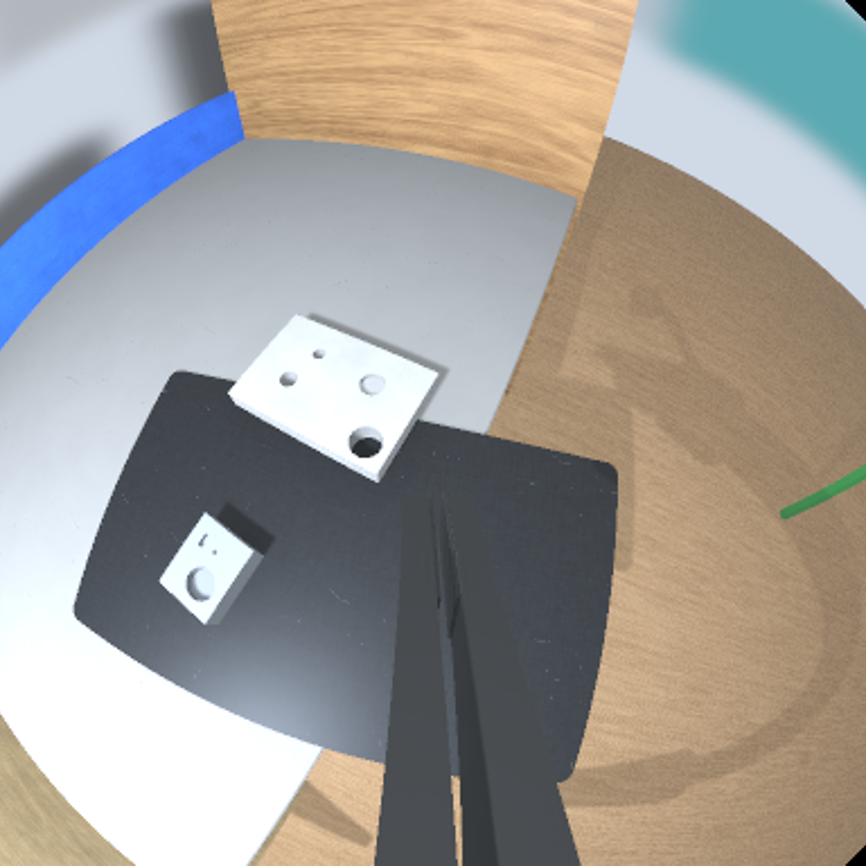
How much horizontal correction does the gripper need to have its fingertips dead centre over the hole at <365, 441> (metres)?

0.123 m.

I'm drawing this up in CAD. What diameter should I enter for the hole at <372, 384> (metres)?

0.025 m.

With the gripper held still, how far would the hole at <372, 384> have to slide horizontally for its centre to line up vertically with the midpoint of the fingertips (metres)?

0.180 m.

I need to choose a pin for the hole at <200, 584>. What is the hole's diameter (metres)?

0.029 m.

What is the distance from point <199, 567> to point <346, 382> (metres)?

0.214 m.

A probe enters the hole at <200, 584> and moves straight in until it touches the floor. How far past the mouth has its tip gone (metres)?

0.010 m.

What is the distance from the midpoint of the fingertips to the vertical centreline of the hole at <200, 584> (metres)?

0.175 m.

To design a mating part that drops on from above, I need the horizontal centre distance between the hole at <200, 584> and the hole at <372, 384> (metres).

0.236 m.

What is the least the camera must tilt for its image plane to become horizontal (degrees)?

27 deg.

